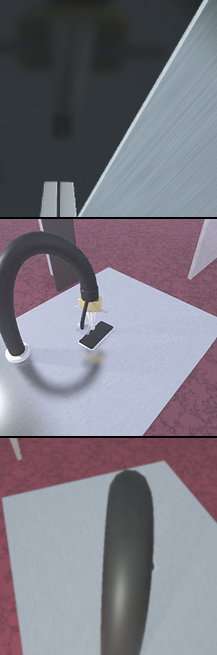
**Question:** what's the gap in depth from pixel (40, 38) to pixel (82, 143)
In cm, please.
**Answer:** 2.3 centimetres

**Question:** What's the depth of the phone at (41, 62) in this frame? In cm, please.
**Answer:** 9.2 centimetres

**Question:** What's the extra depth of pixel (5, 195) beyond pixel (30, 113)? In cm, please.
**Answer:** 2.0 centimetres

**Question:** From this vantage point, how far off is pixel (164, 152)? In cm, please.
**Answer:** 12.8 centimetres

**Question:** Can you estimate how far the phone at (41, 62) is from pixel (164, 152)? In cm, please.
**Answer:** 6.4 centimetres

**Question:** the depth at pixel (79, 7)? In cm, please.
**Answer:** 8.5 centimetres

